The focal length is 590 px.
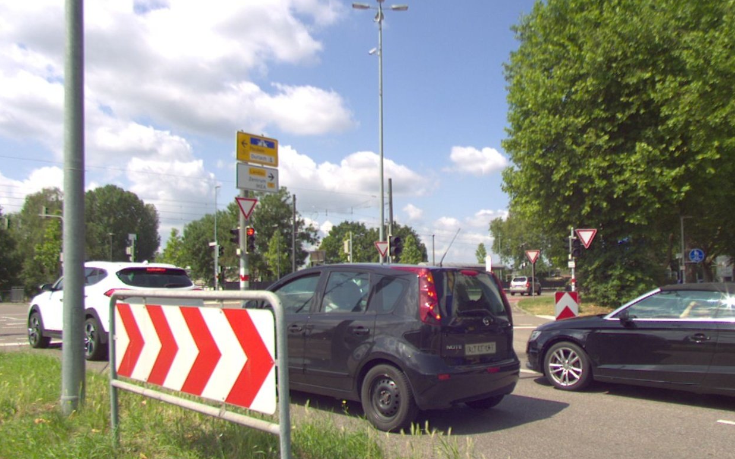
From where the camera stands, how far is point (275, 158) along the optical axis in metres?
20.9

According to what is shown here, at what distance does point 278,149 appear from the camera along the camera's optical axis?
21007 mm

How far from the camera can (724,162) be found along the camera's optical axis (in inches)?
915

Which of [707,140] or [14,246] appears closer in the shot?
[707,140]

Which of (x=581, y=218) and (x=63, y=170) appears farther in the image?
(x=581, y=218)

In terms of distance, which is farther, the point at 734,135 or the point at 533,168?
the point at 533,168

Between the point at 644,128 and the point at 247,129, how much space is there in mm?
16559

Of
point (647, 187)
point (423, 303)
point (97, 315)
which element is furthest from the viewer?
point (647, 187)

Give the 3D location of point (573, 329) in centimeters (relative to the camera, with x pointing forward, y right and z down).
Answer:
(733, 263, 124)

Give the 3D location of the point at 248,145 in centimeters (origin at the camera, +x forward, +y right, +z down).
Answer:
(2016, -393, -268)

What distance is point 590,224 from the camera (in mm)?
27595

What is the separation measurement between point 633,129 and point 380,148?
1133 centimetres

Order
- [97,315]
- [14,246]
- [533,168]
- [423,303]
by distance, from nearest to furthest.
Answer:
1. [423,303]
2. [97,315]
3. [533,168]
4. [14,246]

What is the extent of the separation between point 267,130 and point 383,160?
333 inches

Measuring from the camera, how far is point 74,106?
5.80 meters

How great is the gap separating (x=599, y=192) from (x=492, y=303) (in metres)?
21.9

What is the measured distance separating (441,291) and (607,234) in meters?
25.3

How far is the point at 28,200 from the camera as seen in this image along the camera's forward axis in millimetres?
82569

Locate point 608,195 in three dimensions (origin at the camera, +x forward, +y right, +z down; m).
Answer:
(25.52, 10.63, -1.49)

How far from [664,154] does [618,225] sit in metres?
3.91

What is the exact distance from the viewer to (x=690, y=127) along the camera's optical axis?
75.4 ft

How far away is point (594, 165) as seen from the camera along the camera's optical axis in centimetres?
2512

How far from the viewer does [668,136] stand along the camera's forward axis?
2564 cm
